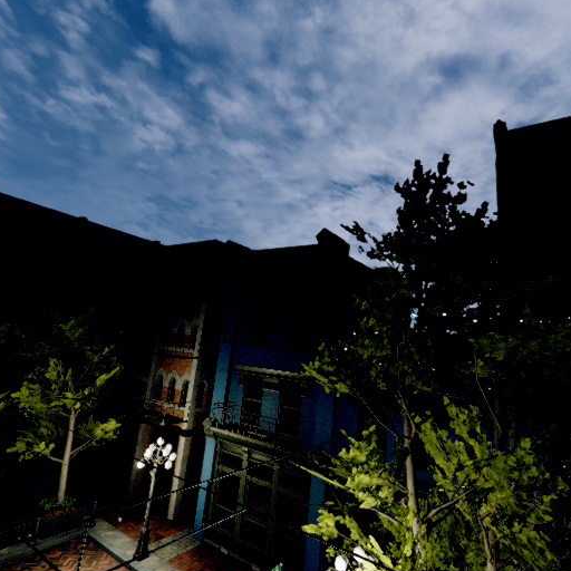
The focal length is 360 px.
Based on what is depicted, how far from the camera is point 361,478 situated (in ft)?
18.4

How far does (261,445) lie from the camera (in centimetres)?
1310

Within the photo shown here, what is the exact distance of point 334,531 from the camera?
311 inches

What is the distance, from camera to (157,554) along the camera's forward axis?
13.2 metres

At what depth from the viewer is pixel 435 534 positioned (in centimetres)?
780

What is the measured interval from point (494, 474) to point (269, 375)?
9249 millimetres

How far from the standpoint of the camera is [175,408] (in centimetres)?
1695

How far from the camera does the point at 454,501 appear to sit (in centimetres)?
609

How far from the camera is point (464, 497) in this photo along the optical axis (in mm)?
6378

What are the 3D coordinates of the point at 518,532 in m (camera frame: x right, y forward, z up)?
(3.46, 5.28, -3.63)

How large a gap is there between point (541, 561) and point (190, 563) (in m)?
11.6

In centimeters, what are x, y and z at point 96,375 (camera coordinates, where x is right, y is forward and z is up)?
(-747, 1515, -350)

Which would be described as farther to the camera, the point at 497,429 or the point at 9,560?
the point at 9,560

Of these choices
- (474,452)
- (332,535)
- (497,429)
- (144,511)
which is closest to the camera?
(474,452)

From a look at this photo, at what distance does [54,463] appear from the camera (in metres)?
21.1

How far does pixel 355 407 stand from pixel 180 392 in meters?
8.93

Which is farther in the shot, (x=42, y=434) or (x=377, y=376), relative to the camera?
(x=42, y=434)

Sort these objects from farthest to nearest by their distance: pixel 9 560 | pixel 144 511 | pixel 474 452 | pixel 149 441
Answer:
pixel 149 441 > pixel 144 511 > pixel 9 560 > pixel 474 452

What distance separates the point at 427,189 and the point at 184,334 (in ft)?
46.6

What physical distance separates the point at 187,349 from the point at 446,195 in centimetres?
1386

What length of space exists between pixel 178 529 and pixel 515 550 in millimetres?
13313

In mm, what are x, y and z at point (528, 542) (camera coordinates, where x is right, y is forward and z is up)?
(3516, 5145, -3680)
